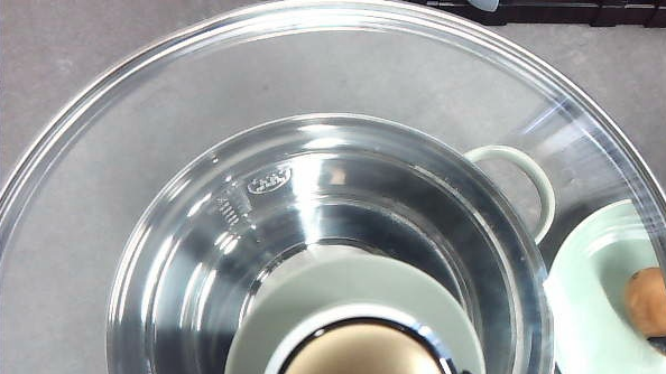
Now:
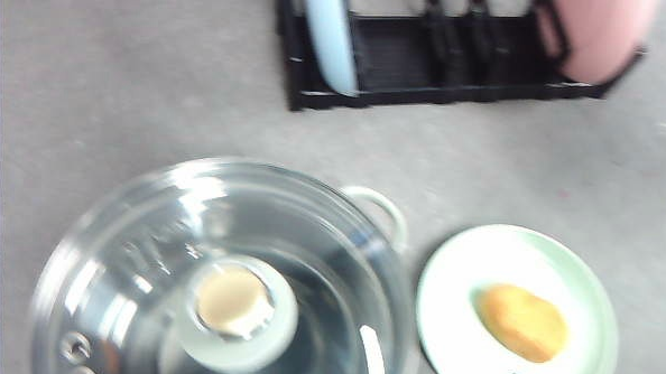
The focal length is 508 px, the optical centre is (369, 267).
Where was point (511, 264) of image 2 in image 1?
hidden
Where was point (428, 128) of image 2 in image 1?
[577, 57]
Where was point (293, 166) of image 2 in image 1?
[404, 98]
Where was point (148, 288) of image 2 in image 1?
[235, 245]
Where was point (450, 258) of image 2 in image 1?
[585, 228]
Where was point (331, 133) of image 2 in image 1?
[454, 58]
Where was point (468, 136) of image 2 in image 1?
[626, 70]
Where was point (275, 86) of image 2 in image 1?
out of view
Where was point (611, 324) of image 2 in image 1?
out of view
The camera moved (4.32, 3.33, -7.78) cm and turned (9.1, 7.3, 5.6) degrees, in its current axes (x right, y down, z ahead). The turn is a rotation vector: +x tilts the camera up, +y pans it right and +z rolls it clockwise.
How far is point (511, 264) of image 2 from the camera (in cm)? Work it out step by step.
Match in image 1: hidden, so can't triangulate
Depth by eye ≈ 55.8 cm
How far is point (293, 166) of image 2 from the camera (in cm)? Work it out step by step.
Match in image 1: (404, 98)
Lens distortion: small
With the camera's turn undone = (404, 98) rotated by (-9.1, -7.3, -5.6) degrees = (327, 184)
Parallax in x = 327 − 293 = 34 px
Pixels from centre = 327 − 369 = -42 px
Depth = (focal length × move right − pixels from centre × move ahead) / parallax = (508 × 4.32 − (-42) × (-7.78)) / 34 = (2194.56 − 326.76) / 34 = 1867.8 / 34 = 54.9 cm
